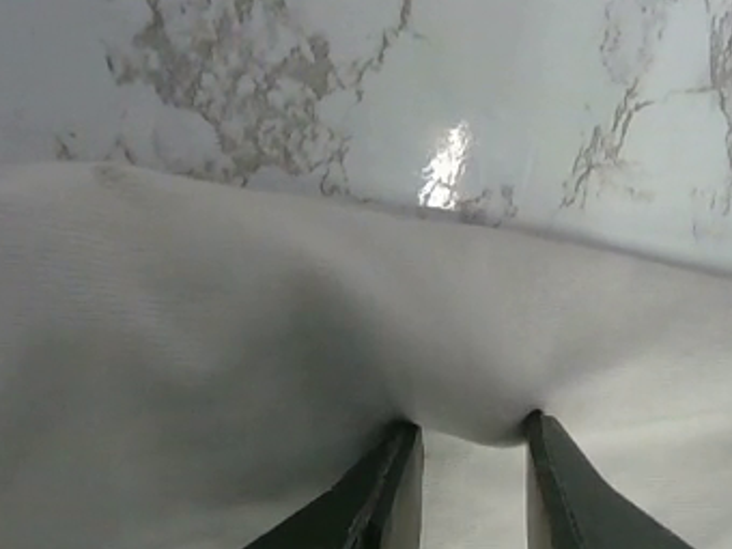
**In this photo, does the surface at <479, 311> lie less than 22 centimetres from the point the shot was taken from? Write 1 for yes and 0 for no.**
1

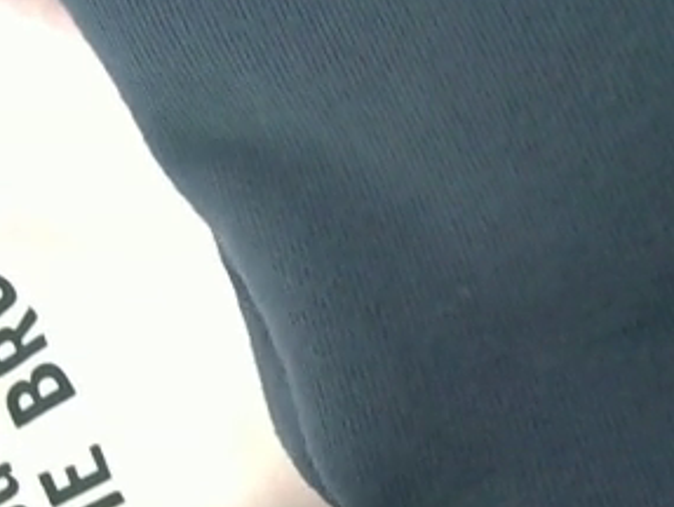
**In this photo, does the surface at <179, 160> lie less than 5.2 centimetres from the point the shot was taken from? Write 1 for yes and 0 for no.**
0

